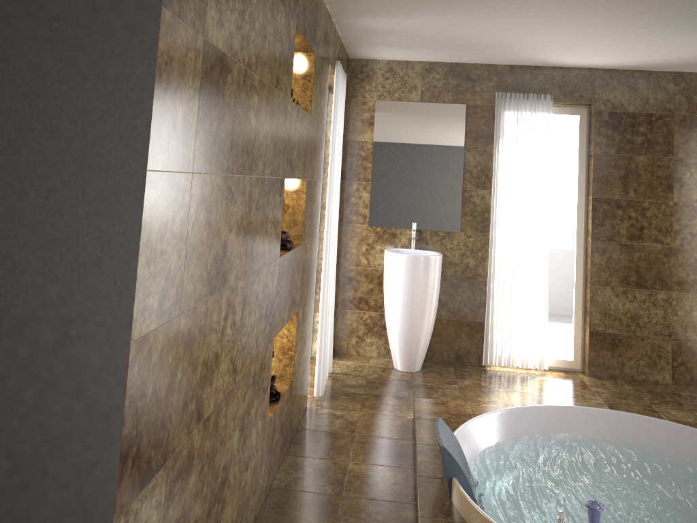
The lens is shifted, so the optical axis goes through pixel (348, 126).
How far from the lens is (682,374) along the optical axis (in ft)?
15.2

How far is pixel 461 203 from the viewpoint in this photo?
492cm

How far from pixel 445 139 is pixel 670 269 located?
2.06 metres

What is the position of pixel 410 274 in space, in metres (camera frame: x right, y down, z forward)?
(0.47, 1.13, 4.47)

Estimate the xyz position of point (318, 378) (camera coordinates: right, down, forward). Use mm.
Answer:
(-193, 1648, 3836)

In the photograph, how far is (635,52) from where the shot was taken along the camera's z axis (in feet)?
14.2

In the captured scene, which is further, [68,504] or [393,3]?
[393,3]

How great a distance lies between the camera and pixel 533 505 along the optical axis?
8.38ft

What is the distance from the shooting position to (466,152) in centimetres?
496

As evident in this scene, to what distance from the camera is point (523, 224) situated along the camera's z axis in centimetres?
486

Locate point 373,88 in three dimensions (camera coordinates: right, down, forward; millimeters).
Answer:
(215, -322, 5090)

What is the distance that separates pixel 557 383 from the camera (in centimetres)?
447

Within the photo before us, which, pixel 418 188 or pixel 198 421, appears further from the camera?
pixel 418 188

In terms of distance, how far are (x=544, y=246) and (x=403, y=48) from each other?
1.97m

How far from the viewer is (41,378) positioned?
4.03 ft

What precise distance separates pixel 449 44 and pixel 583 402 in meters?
2.71

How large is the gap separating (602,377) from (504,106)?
229cm

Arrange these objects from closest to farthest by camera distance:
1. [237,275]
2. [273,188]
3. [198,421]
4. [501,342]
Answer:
1. [198,421]
2. [237,275]
3. [273,188]
4. [501,342]

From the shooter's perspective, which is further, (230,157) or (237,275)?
(237,275)

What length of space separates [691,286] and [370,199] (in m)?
2.65

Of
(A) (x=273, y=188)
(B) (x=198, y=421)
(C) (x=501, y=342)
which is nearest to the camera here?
(B) (x=198, y=421)

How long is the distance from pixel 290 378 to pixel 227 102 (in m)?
1.99

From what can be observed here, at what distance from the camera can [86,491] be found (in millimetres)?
1197
